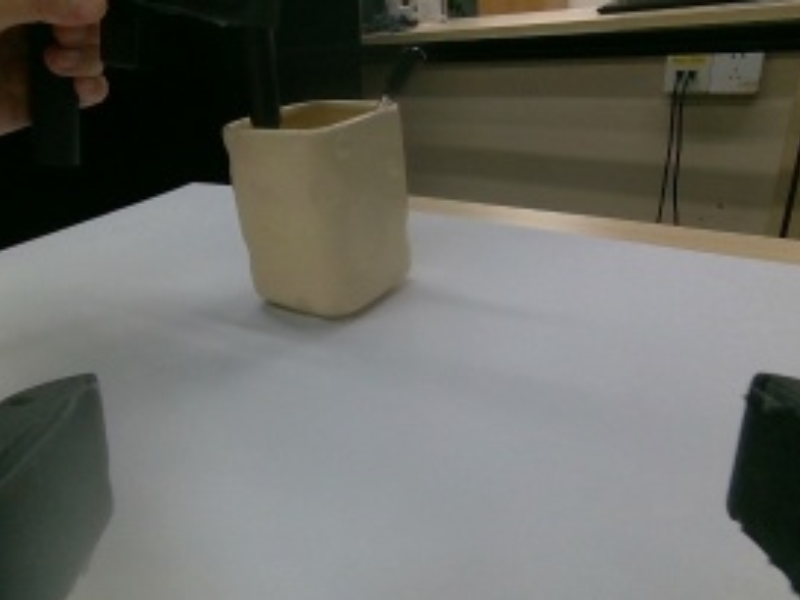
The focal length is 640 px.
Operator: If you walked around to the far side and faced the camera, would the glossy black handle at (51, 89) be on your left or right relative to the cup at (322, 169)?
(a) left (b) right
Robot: b
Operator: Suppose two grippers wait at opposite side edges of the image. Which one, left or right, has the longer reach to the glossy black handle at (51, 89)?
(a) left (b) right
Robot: b
